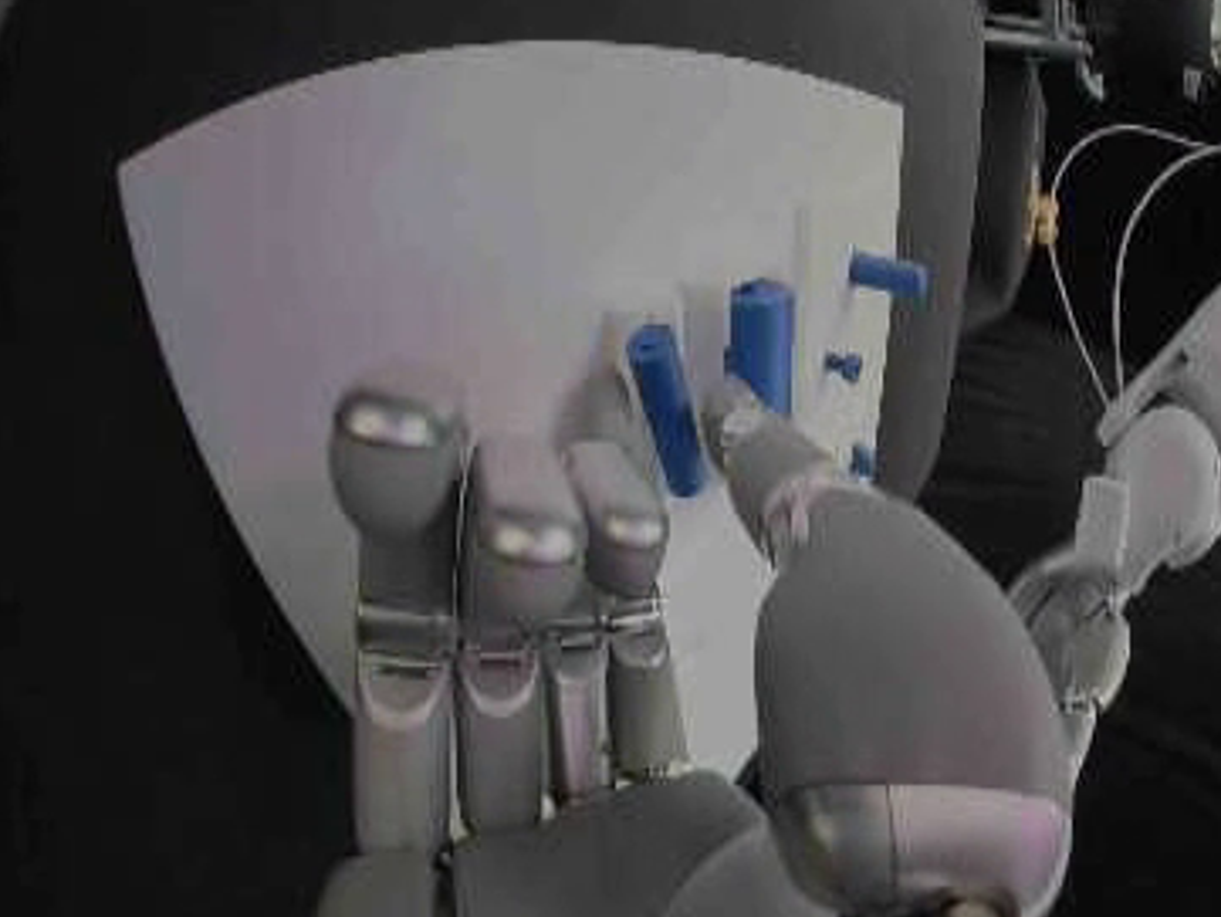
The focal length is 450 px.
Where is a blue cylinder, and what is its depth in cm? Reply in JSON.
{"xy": [762, 312], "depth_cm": 14.2}
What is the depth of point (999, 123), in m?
0.899
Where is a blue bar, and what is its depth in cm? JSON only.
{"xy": [908, 279], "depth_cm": 20.4}
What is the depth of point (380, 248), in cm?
7.9
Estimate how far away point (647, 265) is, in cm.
13.5
